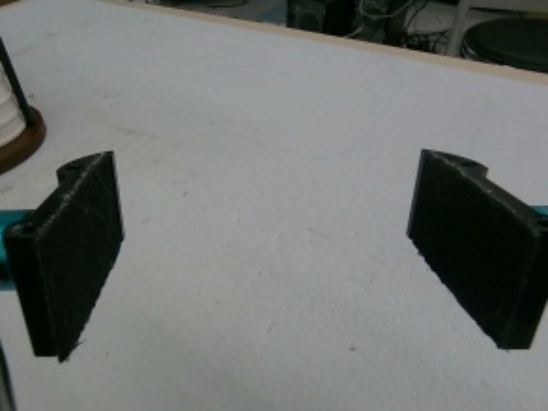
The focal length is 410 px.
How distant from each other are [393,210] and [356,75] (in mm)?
184

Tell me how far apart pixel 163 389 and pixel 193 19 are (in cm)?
47.7

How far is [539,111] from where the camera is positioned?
1.120ft

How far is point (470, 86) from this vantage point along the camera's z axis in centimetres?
37.2

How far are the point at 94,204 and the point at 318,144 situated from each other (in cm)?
22.9

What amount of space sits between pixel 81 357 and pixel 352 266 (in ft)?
0.461

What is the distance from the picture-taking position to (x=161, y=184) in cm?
26.8

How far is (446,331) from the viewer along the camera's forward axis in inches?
7.65

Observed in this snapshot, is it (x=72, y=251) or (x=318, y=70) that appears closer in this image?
(x=72, y=251)

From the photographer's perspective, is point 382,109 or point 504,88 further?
point 504,88

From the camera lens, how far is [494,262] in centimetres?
8.5

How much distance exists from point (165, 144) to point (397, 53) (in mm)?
266

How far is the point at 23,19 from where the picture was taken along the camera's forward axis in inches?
20.79

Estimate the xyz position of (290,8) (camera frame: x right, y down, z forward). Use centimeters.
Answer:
(6.3, -77.4, 158.7)

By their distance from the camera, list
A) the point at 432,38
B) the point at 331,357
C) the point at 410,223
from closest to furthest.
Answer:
the point at 410,223 → the point at 331,357 → the point at 432,38

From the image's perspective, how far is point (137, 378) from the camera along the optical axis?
0.563ft

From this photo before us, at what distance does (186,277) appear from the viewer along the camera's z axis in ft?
0.695

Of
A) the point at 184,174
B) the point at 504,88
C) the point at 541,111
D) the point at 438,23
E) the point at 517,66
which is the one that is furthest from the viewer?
the point at 438,23

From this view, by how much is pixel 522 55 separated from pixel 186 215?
0.985 meters

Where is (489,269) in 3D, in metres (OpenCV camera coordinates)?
(0.043, 0.013, 0.087)

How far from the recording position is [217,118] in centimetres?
33.1

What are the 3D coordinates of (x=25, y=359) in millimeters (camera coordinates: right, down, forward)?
(-113, 70, 175)
